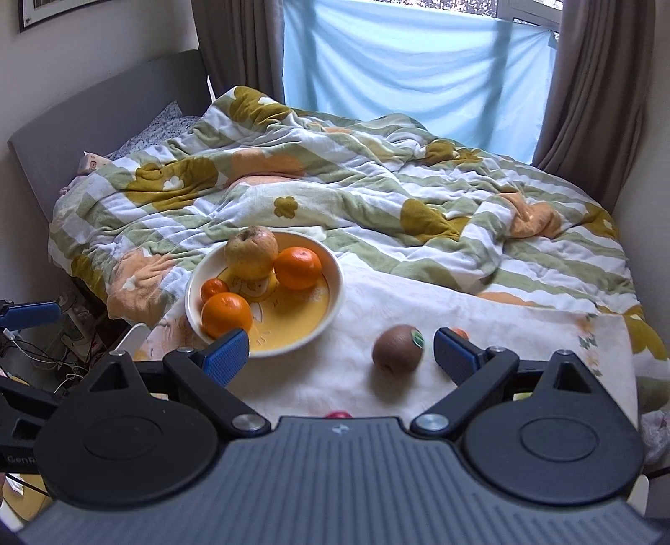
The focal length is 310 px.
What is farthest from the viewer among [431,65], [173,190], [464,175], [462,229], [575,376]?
[431,65]

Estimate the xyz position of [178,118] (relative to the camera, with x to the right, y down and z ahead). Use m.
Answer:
(-0.724, -0.632, 1.183)

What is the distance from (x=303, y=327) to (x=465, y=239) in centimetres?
45.4

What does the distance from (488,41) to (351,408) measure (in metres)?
1.443

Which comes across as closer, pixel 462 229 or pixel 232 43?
pixel 462 229

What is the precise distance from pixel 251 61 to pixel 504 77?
1171 mm

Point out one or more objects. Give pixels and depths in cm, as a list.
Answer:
- kiwi (398, 349): 29.6 cm

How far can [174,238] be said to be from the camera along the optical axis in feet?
2.461

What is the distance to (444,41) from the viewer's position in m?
1.073

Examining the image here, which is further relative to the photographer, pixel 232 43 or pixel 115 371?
pixel 232 43

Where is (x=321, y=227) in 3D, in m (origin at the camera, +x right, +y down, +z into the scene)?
(-0.040, -0.075, 0.771)

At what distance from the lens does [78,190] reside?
0.719m

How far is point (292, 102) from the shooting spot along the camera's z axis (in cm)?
151.3

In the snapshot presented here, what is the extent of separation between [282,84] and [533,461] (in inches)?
63.11

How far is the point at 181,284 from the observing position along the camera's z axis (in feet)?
2.064

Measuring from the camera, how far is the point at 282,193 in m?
0.800

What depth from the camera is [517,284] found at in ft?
2.092

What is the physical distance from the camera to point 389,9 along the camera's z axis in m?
1.046
